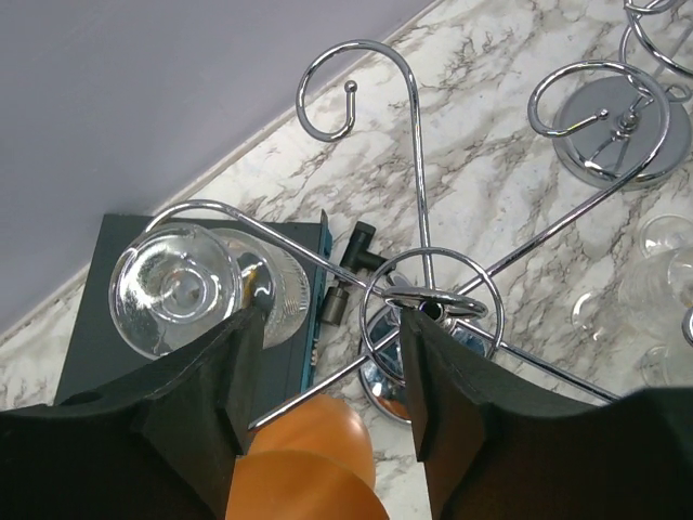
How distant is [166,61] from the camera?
0.440 m

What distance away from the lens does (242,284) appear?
18.3 centimetres

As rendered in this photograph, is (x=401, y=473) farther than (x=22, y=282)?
No

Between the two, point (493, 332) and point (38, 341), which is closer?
point (493, 332)

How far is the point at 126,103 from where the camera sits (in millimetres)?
446

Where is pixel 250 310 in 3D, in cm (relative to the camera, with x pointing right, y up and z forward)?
(-3.3, -1.5, 13.9)

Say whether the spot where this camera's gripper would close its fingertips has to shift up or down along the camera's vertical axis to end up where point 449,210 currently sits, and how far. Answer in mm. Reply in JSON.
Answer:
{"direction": "up", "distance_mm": 85}

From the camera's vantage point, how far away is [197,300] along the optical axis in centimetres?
17.5

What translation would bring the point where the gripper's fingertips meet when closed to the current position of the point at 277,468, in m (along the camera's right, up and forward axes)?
(-0.018, -0.049, -0.007)

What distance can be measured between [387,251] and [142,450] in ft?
1.502

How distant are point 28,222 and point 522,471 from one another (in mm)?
578

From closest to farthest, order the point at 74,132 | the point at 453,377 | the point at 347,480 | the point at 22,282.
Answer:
the point at 453,377 → the point at 347,480 → the point at 74,132 → the point at 22,282

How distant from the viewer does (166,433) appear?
0.074 meters

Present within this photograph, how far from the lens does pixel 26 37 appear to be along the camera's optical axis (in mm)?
347

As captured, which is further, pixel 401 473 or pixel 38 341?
pixel 38 341

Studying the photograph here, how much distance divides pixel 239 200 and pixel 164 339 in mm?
412

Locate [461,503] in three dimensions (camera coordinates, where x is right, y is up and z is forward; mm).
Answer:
(21, -44, 78)

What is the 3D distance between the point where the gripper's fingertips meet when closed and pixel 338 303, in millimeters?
326

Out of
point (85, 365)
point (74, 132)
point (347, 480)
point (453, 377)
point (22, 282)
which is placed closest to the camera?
point (453, 377)

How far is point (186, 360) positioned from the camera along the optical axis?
0.311 ft

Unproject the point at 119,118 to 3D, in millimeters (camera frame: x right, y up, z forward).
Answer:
(-249, 158, 454)

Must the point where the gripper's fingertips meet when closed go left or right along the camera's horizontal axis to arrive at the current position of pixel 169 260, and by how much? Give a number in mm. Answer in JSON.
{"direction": "left", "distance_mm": 68}

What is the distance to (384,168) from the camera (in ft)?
1.790

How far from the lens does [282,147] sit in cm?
57.7

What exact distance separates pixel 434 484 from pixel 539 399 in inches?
1.69

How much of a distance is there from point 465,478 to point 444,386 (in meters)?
0.020

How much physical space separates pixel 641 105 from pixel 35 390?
80.5 cm
